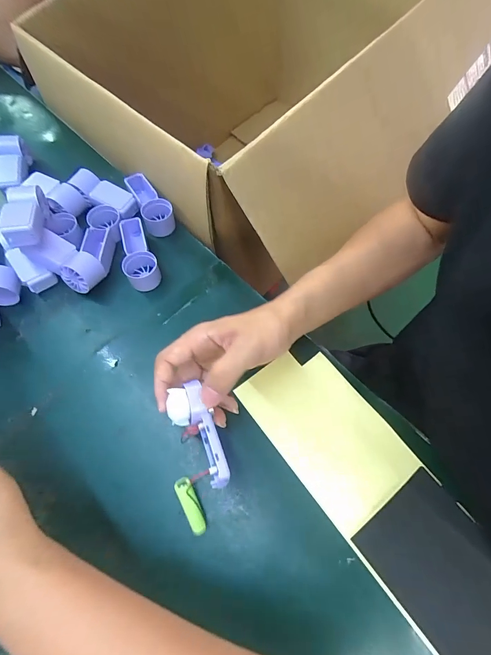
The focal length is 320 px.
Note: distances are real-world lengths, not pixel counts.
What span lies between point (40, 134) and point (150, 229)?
361mm

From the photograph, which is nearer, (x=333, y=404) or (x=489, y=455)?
(x=489, y=455)

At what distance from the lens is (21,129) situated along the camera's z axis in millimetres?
579

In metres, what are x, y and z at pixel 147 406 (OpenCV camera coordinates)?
(-0.107, 0.086, 0.353)

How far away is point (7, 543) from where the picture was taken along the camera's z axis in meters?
0.17

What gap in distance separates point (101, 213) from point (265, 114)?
82.5 cm

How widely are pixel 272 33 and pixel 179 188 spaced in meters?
0.73

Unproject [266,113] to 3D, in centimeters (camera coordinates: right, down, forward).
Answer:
(6.7, -67.3, 102.1)

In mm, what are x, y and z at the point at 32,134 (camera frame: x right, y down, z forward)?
(-386, -350, 586)

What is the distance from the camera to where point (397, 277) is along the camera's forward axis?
0.38 metres

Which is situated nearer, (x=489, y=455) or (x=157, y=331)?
(x=489, y=455)

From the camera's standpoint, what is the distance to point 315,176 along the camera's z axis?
40.4 centimetres

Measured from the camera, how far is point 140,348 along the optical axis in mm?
371

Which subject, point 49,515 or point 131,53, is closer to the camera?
point 49,515

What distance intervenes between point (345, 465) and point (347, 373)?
96 millimetres

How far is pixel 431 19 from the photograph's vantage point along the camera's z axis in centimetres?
51.6

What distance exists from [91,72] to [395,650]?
3.333 feet

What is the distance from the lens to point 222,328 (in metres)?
0.29

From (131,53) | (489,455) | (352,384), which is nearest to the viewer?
(489,455)

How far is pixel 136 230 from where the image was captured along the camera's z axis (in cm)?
43.4

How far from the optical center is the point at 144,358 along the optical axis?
36.8 centimetres

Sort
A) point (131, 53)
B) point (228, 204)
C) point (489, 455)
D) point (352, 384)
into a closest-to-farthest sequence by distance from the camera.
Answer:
point (489, 455) < point (352, 384) < point (228, 204) < point (131, 53)

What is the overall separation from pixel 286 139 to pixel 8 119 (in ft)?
1.72
